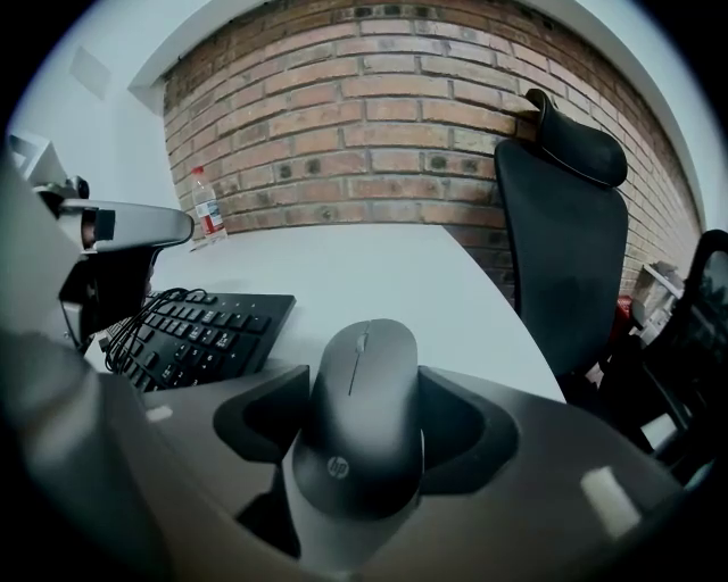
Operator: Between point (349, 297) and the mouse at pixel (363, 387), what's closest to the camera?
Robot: the mouse at pixel (363, 387)
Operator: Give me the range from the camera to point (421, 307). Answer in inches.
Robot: approximately 6.6 in
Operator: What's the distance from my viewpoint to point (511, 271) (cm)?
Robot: approximately 43.1 cm
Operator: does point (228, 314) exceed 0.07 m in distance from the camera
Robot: yes
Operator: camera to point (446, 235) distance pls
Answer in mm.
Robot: approximately 335 mm
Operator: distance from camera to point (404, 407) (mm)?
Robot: approximately 69 mm
